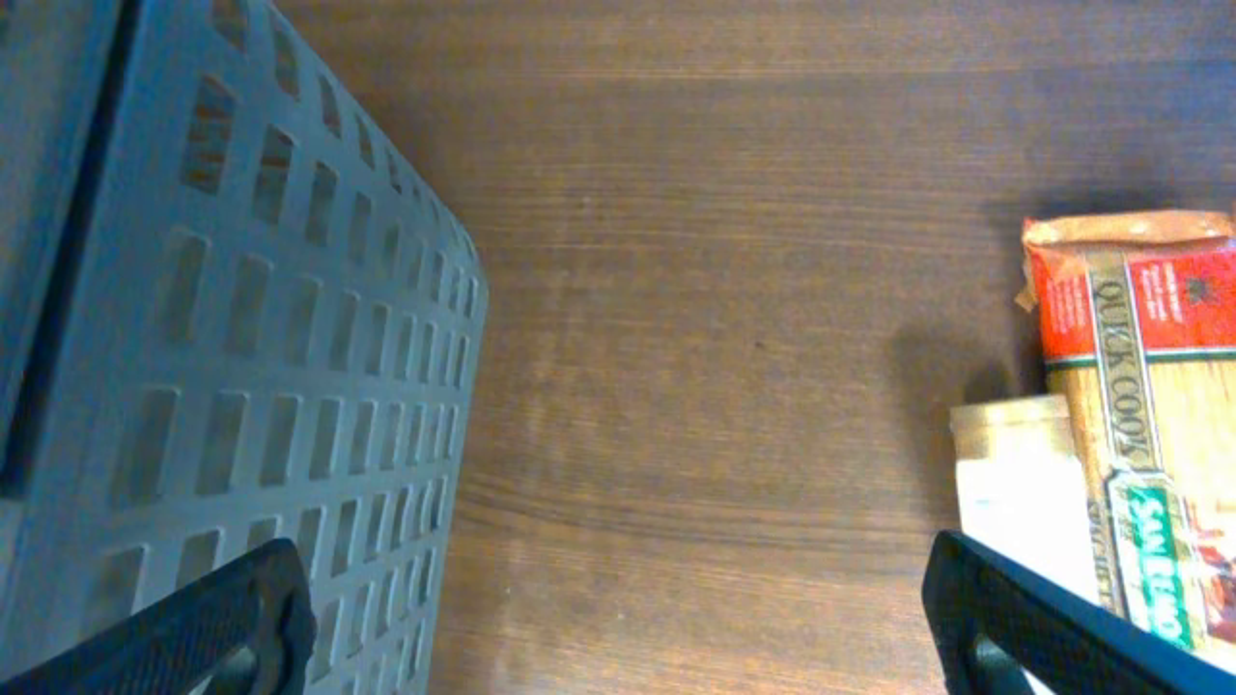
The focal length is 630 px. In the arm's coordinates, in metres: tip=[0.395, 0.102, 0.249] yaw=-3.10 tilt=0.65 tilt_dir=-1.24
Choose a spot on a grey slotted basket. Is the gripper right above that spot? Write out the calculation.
Grey slotted basket: pixel (215, 348)
Going straight down, the gripper lands at: (718, 484)
Gap right in the image ≈ -0.111 m
Gap up in the image ≈ 0.042 m
Image right, in the arm's axes = (cos(yaw), sin(yaw)) = (cos(-3.10), sin(-3.10)) = (-0.999, -0.042)
Image up, in the arm's axes = (-sin(yaw), cos(yaw)) = (0.042, -0.999)
Move = gap right · image right + gap up · image up = -0.111 · (-0.999, -0.042) + 0.042 · (0.042, -0.999) = (0.113, -0.037) m
Goal = tip + move = (0.395, 0.102) + (0.113, -0.037) = (0.508, 0.065) m
Length of the move = √(0.113² + (-0.037)²) = 0.119 m
Lined up (within 0.02 m)? 0.119 ≥ 0.02, so no
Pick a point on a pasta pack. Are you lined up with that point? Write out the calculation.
Pasta pack: pixel (1140, 389)
Going straight down, the gripper lands at: (718, 484)
Gap right in the image ≈ 0.191 m
Gap up in the image ≈ 0.046 m
Image right, in the arm's axes = (cos(yaw), sin(yaw)) = (cos(-3.10), sin(-3.10)) = (-0.999, -0.042)
Image up, in the arm's axes = (-sin(yaw), cos(yaw)) = (0.042, -0.999)
Move = gap right · image right + gap up · image up = 0.191 · (-0.999, -0.042) + 0.046 · (0.042, -0.999) = (-0.189, -0.054) m
Goal = tip + move = (0.395, 0.102) + (-0.189, -0.054) = (0.206, 0.048) m
Length of the move = √((-0.189)² + (-0.054)²) = 0.197 m
Lined up (within 0.02 m)? 0.197 ≥ 0.02, so no
